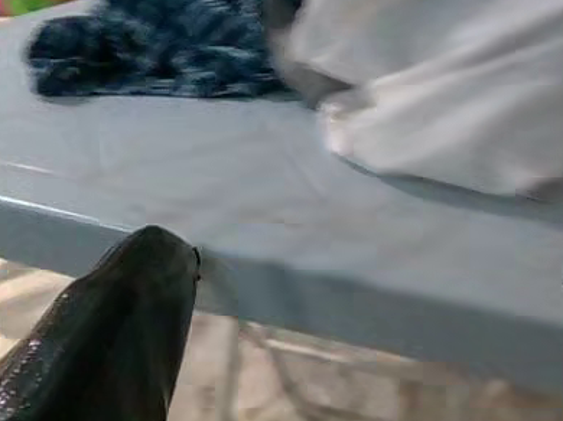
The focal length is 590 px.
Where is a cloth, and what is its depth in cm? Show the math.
Position in the image: (155, 38)
Edge pixels: (30, 46), (261, 25)
Span in the image = √((261 − 30)² + (46 − 25)²) = 232 px
True span ≈ 16.3 cm
Distance from the camera = focal length × true span ÷ span in the image = 590 × 16.3 ÷ 232 = 41.5 cm
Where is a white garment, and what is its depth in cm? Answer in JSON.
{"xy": [454, 9], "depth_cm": 31.7}
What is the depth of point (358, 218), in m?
0.287
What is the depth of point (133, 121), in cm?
37.9
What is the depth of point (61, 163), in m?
0.330
